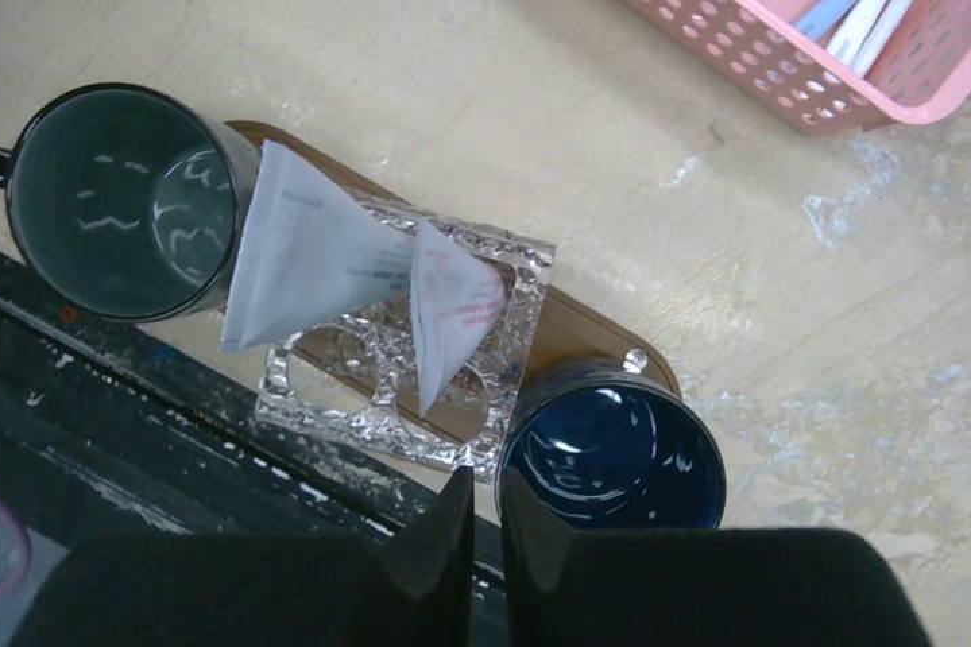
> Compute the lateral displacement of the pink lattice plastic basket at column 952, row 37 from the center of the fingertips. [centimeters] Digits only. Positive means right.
20.7
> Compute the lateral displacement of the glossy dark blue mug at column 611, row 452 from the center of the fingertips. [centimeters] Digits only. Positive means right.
6.2
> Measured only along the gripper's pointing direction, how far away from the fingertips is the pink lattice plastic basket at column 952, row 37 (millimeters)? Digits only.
191
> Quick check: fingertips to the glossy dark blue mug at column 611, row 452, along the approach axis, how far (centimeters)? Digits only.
9.5
